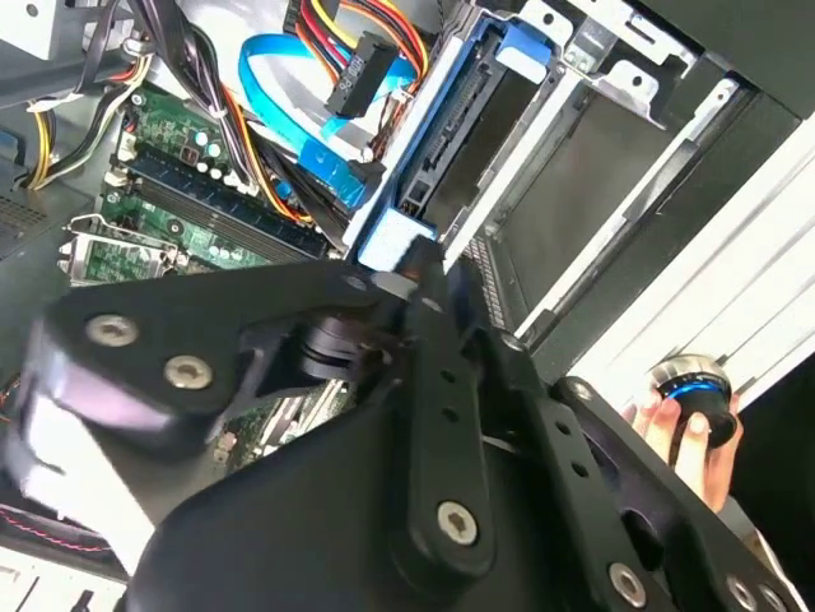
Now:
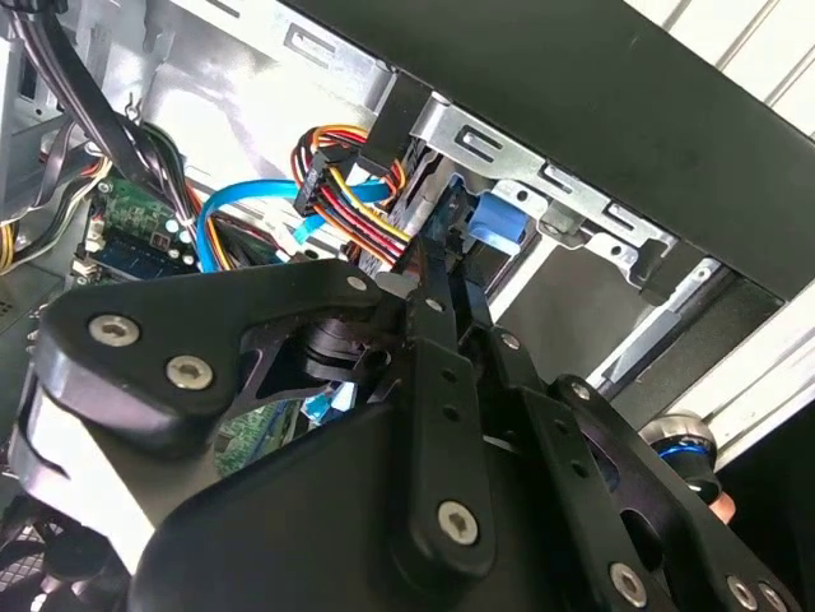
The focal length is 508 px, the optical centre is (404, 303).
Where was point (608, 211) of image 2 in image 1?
[630, 22]
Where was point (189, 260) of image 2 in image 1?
[216, 175]
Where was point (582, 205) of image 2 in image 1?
[606, 18]
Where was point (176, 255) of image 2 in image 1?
[204, 169]
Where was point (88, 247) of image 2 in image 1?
[121, 157]
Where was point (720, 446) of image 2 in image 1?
[736, 388]
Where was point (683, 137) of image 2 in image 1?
out of view
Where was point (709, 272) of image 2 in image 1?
[728, 94]
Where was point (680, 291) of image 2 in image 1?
[700, 117]
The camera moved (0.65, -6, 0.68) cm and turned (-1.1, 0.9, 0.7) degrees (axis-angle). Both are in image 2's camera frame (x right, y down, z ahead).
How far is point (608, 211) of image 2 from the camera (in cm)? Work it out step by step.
In image 1: (630, 22)
Lens distortion: small
Without the rotation = (630, 22) rotated by (1.1, -0.9, -0.7) degrees = (619, 8)
Shift in y = 8 - 211 = -203 px
Pixels from centre = 8 - 303 = -295 px
Depth = (focal length * move down - pixels from centre * move ahead) / shift = (508 * (-6) - (-295) * 0.68) / (-203) = (-3048 - (-200.6)) / (-203) = -2847.4 / (-203) = 14.0 cm
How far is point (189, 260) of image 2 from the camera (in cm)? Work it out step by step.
In image 1: (216, 175)
Lens distortion: small
Without the rotation = (216, 175) rotated by (1.1, -0.9, -0.7) degrees = (204, 166)
Shift in y = 166 - 260 = -94 px
Pixels from centre = 166 - 303 = -137 px
Depth = (focal length * move down - pixels from centre * move ahead) / shift = (508 * (-6) - (-137) * 0.68) / (-94) = (-3048 - (-93.16)) / (-94) = -2954.84 / (-94) = 31.4 cm
